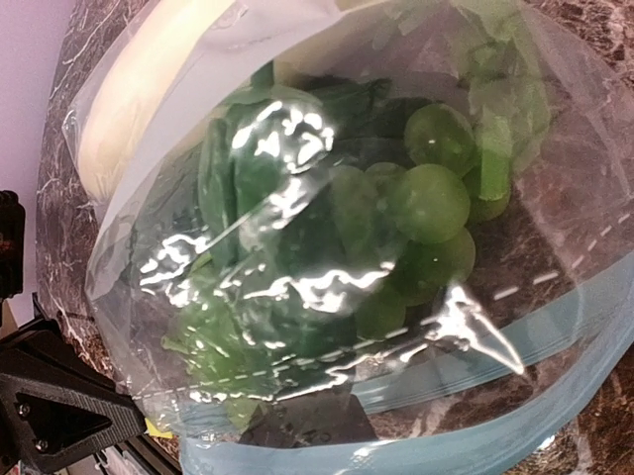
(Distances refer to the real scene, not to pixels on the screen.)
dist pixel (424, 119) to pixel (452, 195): 2.8 cm
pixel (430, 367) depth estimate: 10.7 cm
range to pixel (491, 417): 9.5 cm
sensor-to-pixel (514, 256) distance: 9.4 cm
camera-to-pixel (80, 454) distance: 11.2 cm
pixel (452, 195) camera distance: 8.7 cm
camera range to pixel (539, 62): 8.4 cm
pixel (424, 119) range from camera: 9.8 cm
